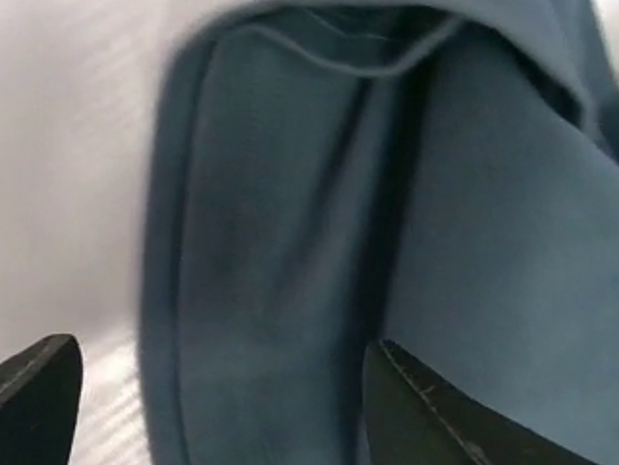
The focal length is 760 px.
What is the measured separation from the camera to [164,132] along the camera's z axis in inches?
6.87

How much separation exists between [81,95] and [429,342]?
0.096 meters

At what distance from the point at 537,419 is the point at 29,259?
0.117 m

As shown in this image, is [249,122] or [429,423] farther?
[249,122]

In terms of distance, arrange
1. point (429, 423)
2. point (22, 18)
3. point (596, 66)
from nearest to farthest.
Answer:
point (429, 423) → point (22, 18) → point (596, 66)

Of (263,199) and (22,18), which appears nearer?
(22,18)

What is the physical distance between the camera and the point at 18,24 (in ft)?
0.521

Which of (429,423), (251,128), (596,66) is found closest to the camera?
(429,423)

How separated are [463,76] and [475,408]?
7.9 centimetres

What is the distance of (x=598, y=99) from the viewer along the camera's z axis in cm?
20.9

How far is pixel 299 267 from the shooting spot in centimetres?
19.1

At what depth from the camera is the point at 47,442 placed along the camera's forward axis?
0.125m

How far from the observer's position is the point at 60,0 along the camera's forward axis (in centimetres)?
16.2

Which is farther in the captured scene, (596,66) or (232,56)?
(596,66)

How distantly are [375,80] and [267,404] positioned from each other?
86 mm

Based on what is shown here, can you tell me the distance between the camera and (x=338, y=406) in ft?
0.671

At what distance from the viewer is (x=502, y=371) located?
162mm

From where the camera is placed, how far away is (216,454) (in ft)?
0.633

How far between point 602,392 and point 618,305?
0.77 inches

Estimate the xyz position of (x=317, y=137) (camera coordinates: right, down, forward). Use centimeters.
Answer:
(0.2, -2.3, 18.5)

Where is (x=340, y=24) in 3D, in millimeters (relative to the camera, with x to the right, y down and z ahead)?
(7, -47, 174)

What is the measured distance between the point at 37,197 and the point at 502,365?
108 mm

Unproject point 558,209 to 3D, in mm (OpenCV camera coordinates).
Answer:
(48, -4, 151)
